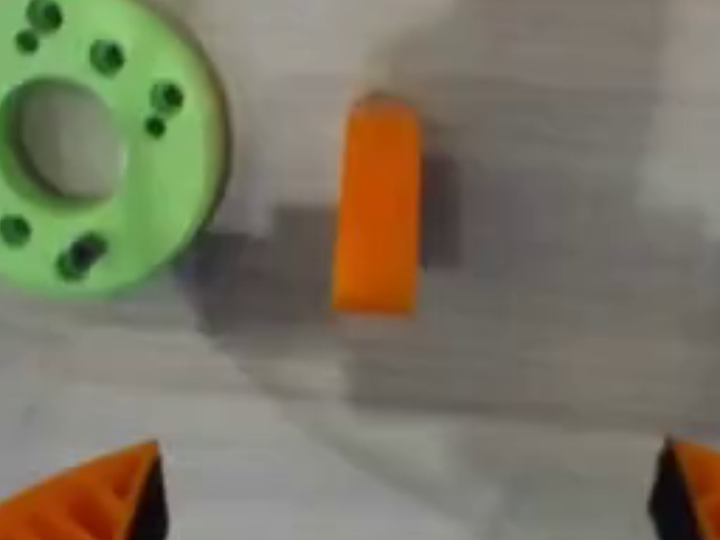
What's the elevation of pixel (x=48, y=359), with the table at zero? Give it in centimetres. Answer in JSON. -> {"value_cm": 0.0}
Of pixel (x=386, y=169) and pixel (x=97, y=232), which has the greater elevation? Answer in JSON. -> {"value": "pixel (x=386, y=169)"}
